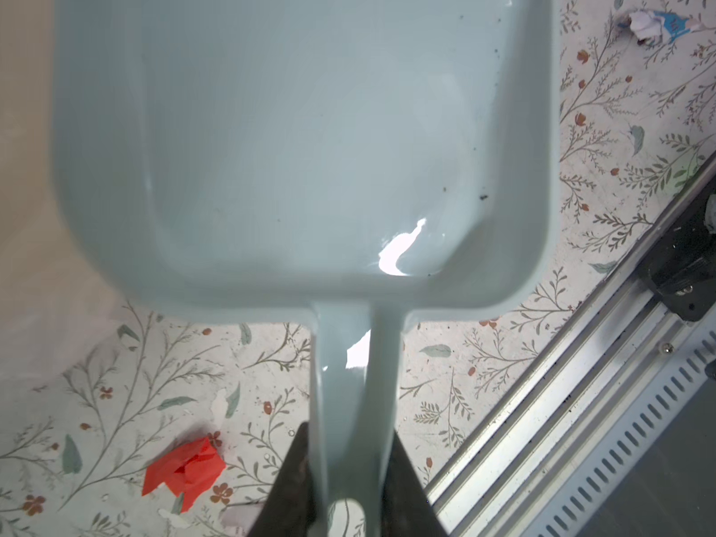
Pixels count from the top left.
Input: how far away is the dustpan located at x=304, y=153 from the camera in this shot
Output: 8.5 cm
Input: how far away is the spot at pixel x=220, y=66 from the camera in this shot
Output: 7.7 cm
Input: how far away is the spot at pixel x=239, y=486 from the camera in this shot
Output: 27.0 cm
